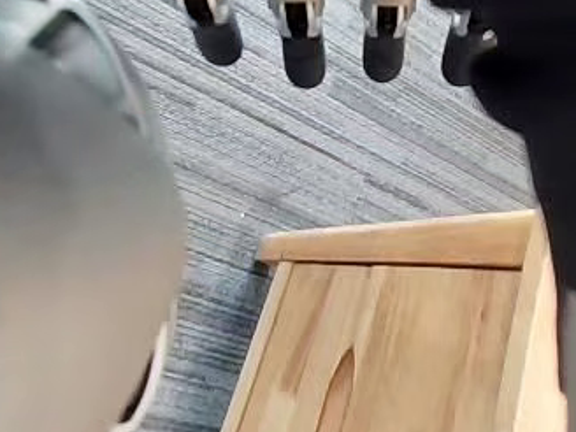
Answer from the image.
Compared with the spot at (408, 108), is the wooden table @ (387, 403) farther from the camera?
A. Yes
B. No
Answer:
B
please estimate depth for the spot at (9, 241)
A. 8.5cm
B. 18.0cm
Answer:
A
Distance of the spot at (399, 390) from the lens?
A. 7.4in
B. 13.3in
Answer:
B
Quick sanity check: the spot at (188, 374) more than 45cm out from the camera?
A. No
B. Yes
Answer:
B
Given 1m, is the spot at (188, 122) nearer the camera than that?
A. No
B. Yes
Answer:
B
